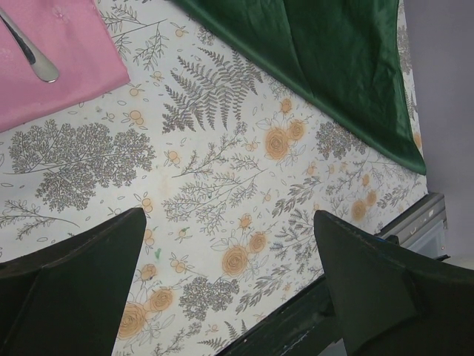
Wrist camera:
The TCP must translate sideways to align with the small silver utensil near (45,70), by 17 centimeters left.
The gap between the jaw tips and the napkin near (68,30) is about 25 centimeters.
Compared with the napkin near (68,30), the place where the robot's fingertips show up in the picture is lower.
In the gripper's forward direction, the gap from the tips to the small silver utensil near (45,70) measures 17 centimeters.
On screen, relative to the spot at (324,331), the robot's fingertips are higher.
